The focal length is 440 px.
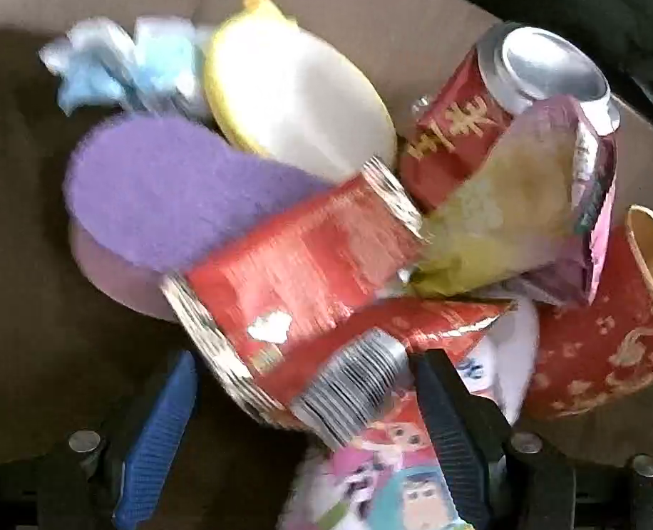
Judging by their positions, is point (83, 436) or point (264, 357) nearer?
point (83, 436)

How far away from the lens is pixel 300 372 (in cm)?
10.8

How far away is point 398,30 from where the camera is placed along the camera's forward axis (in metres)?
0.21

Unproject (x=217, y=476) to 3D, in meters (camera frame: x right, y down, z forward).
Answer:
(-0.030, 0.060, 0.112)

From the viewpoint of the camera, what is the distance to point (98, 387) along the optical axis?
113 mm

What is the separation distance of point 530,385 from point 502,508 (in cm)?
10.7

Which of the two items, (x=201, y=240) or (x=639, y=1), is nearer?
(x=201, y=240)

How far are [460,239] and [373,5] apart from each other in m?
0.15

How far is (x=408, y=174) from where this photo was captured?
0.19 meters

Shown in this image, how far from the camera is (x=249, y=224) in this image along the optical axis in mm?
134

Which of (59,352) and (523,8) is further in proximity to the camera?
(523,8)

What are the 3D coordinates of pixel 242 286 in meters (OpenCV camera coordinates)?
(-0.022, 0.006, 0.115)

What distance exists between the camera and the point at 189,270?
115 mm

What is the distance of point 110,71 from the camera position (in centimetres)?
14.4

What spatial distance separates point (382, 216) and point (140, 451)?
0.317 ft

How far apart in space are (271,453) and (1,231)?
12.0 centimetres

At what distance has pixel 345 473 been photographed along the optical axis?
4.09 inches

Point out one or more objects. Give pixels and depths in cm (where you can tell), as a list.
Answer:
- red foil wrapper (298, 271): 12.1 cm
- cartoon-printed packet (376, 528): 9.5 cm
- yellow-white lid (298, 100): 19.4 cm
- purple sponge (170, 186): 13.0 cm
- yellow-pink snack bag (526, 200)
- red can (483, 115): 14.7 cm
